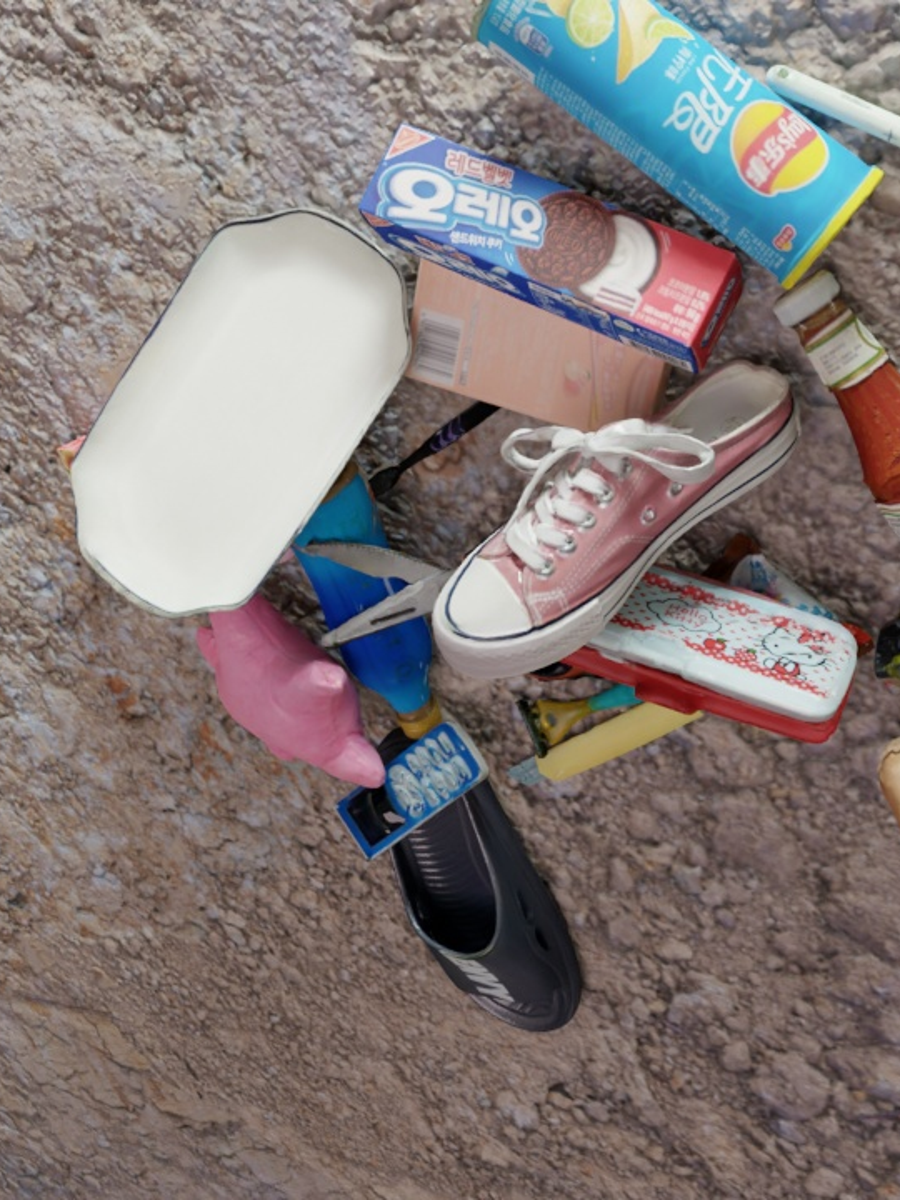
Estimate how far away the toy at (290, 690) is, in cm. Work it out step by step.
Edge pixels: (207, 617), (384, 776)
Physical size across the line of sight ≈ 16.8 cm
Size in the image = √((384 - 207)² + (776 - 617)²) = 238 px
Focal length ≈ 1530 px
Distance = focal length · physical size / size in the image = 1530 · 16.8 / 238 = 108.0 cm
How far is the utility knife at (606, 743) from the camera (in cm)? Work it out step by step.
Edge pixels: (517, 781), (673, 710)
Physical size across the line of sight ≈ 11.5 cm
Size in the image = √((673 - 517)² + (781 - 710)²) = 171 px
Distance = focal length · physical size / size in the image = 1530 · 11.5 / 171 = 102.9 cm
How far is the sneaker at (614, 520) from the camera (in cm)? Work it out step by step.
Edge pixels: (442, 658), (763, 365)
Physical size across the line of sight ≈ 23.3 cm
Size in the image = √((763 - 442)² + (658 - 365)²) = 435 px
Distance = focal length · physical size / size in the image = 1530 · 23.3 / 435 = 82.0 cm
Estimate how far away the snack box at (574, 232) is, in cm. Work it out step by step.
Edge pixels: (373, 174), (726, 320)
Physical size across the line of sight ≈ 20.8 cm
Size in the image = √((726 - 373)² + (320 - 174)²) = 382 px
Distance = focal length · physical size / size in the image = 1530 · 20.8 / 382 = 83.3 cm
